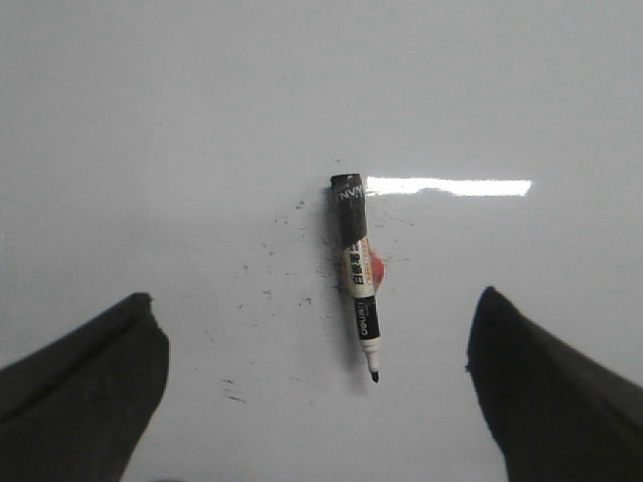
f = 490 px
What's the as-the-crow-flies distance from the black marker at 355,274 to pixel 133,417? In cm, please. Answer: 23.5 centimetres.
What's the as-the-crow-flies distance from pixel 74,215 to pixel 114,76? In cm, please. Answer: 10.1 centimetres.
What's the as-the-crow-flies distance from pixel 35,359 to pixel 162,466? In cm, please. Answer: 33.0 centimetres.
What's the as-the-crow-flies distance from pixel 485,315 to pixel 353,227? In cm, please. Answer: 21.5 centimetres.
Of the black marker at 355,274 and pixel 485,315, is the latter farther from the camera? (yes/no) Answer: No.
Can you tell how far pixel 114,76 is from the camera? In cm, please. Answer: 34.5 centimetres.
